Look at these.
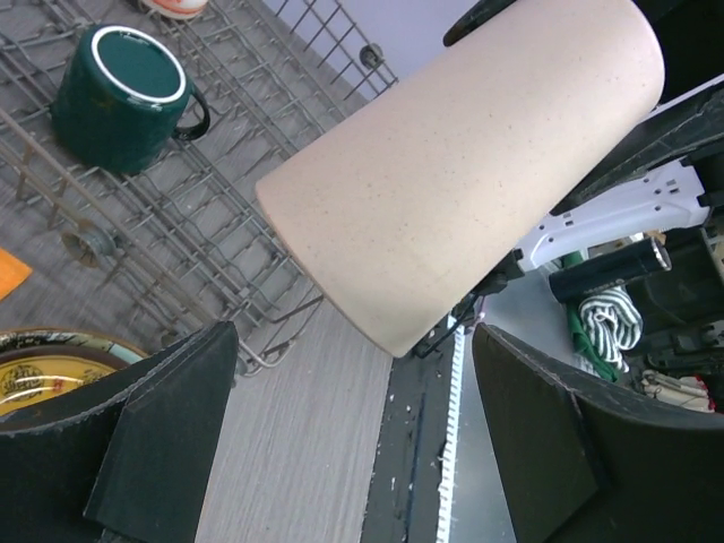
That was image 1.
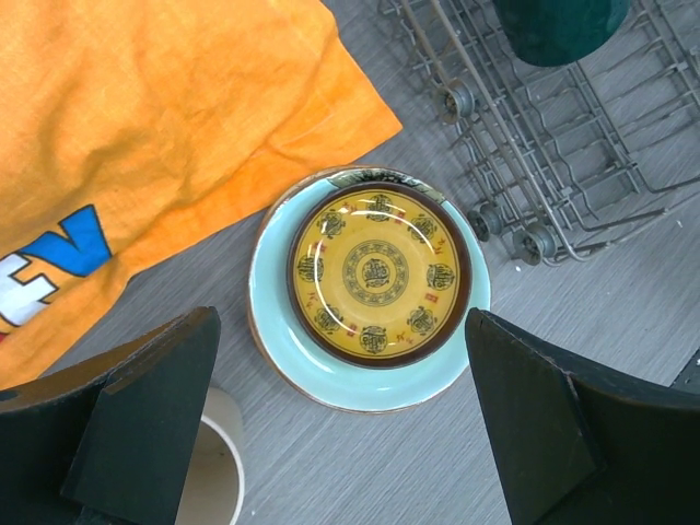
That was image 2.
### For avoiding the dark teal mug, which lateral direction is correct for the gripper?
left

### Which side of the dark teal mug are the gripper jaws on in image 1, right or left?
right

